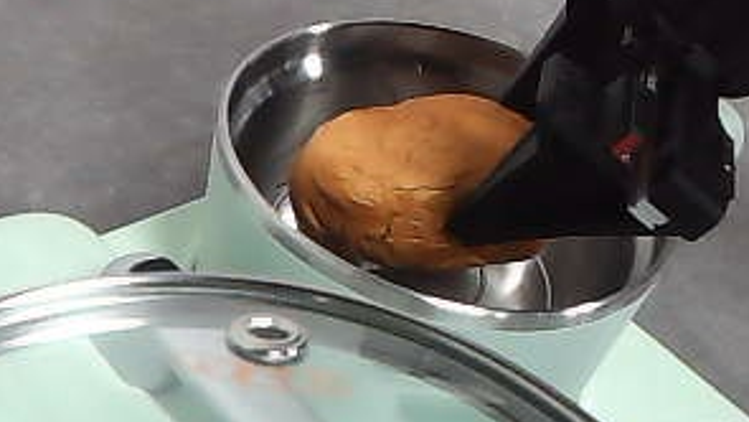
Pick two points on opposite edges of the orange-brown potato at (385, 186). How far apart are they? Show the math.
True size ≈ 6.6 cm
Edges: (290, 194), (483, 178)
Size in the image = sqrt((483 - 290)^2 + (194 - 178)^2) = 194 px
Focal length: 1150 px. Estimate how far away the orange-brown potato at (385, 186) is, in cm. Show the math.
Depth = focal length * true size / size in the image = 1150 * 6.6 / 194 = 39.1 cm
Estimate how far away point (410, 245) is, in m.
0.38
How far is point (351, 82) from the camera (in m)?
0.44
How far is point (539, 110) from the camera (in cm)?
34.9
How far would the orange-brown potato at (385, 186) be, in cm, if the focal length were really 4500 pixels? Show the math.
Depth = focal length * true size / size in the image = 4500 * 6.6 / 194 = 153.1 cm
